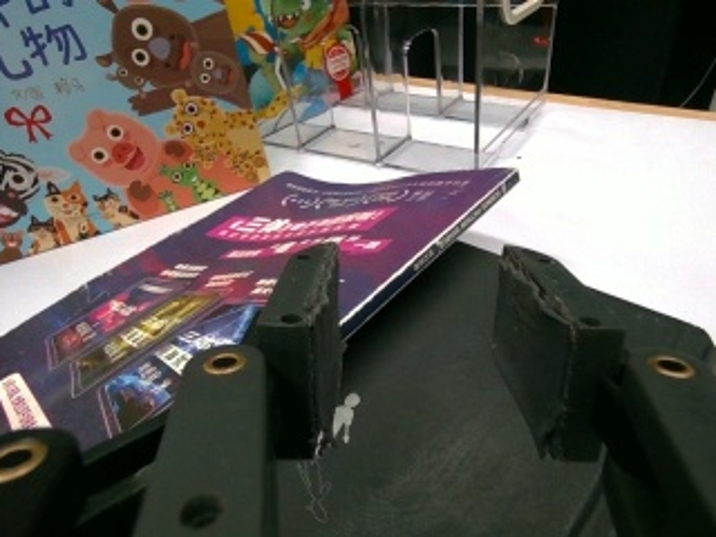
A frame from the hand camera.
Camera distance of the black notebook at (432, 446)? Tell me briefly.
Relative to the camera, the black notebook at (432, 446) sits at a depth of 141 mm.
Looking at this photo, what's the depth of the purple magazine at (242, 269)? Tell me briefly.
The distance from the camera to the purple magazine at (242, 269) is 236 mm.
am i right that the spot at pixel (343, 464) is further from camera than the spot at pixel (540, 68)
no
